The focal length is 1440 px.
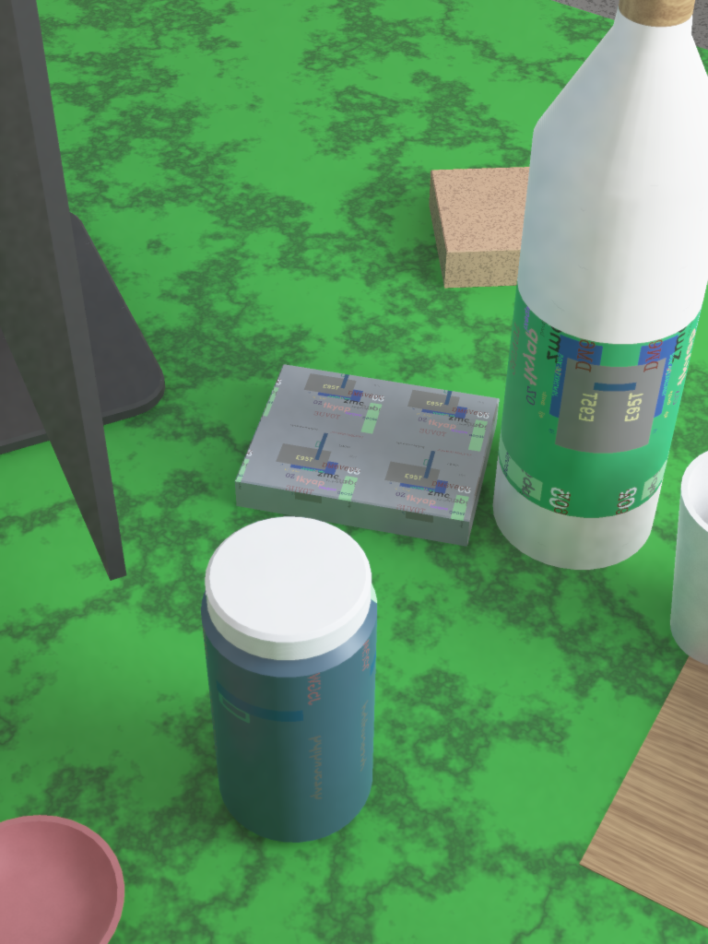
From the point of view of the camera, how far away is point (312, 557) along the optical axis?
571 millimetres

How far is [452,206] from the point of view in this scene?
94.9 centimetres

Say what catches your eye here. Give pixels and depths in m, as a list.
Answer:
- box [370,454]: 0.793 m

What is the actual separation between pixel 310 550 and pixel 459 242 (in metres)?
0.40

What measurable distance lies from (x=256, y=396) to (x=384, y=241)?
176 millimetres

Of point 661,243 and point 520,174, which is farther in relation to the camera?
point 520,174

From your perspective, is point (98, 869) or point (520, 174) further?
point (520, 174)

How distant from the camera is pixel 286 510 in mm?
786

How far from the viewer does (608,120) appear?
0.59 m

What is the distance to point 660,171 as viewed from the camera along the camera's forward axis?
595 millimetres

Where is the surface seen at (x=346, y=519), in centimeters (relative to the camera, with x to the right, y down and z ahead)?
(-0.4, 2.6, 78.0)

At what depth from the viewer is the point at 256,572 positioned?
56.5cm

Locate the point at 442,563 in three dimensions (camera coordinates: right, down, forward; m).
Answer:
(0.047, 0.049, 0.765)

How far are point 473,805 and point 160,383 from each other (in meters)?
0.33

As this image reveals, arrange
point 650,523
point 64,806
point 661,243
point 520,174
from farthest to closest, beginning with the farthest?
1. point 520,174
2. point 650,523
3. point 64,806
4. point 661,243

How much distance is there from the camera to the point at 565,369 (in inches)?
26.46

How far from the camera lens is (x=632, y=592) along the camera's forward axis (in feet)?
2.46

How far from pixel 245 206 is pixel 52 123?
512mm
